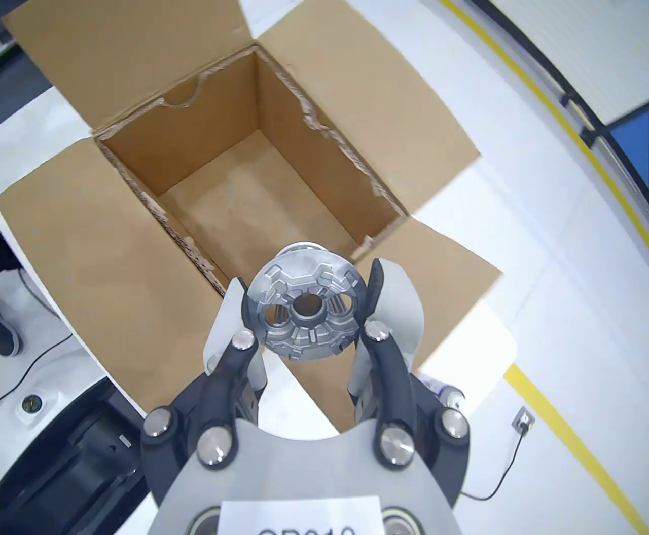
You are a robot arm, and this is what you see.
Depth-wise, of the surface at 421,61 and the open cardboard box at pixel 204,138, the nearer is the open cardboard box at pixel 204,138.
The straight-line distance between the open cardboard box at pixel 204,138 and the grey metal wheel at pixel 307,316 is 38.1 cm.
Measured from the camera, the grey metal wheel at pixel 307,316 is 11.0 cm away.
